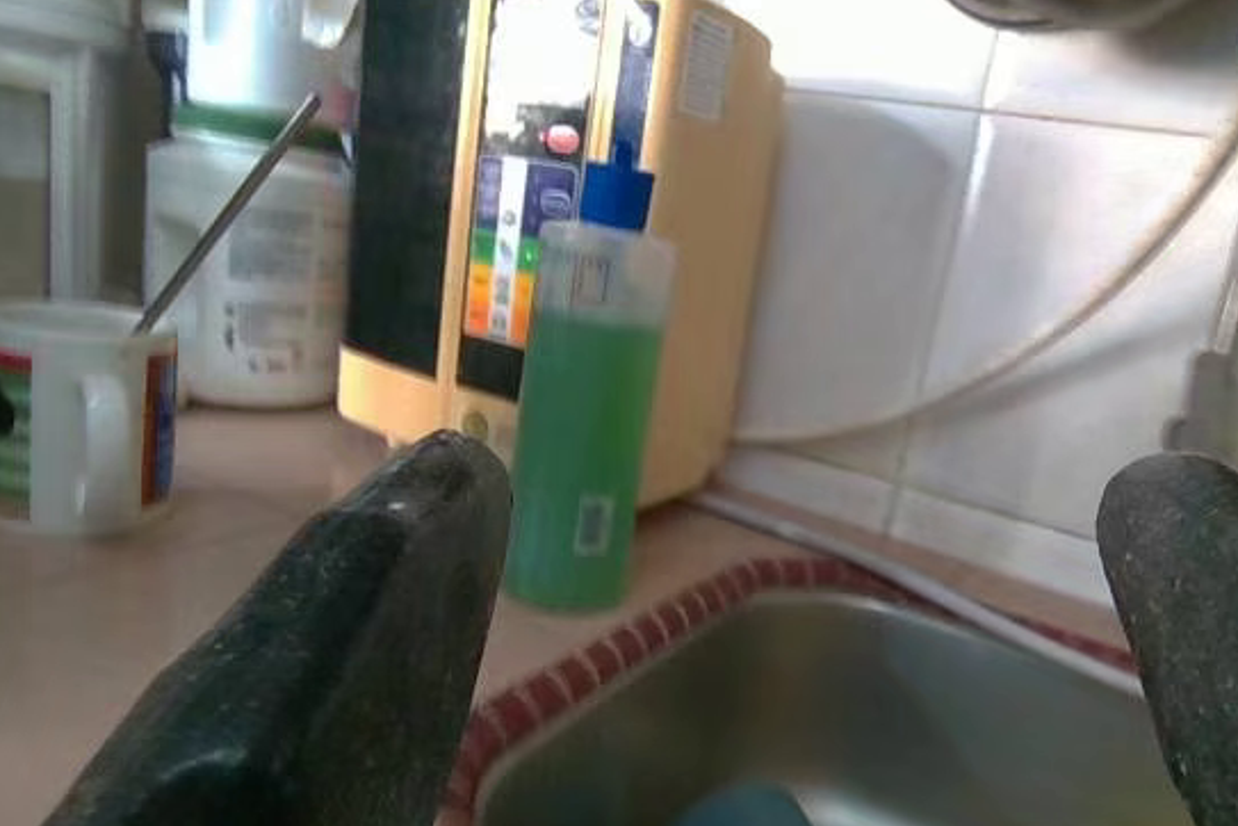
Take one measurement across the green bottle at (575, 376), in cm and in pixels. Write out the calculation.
True size: about 5.7 cm
Edges: (525, 370), (654, 387)
Size in the image = sqrt((654 - 525)^2 + (387 - 370)^2) = 130 px
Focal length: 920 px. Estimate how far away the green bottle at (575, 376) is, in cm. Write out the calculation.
Depth = focal length * true size / size in the image = 920 * 5.7 / 130 = 40.3 cm
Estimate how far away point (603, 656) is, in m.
0.39
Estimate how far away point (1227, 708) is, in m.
0.08
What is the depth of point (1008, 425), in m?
0.56
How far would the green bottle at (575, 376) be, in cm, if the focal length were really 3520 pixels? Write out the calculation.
Depth = focal length * true size / size in the image = 3520 * 5.7 / 130 = 154.3 cm
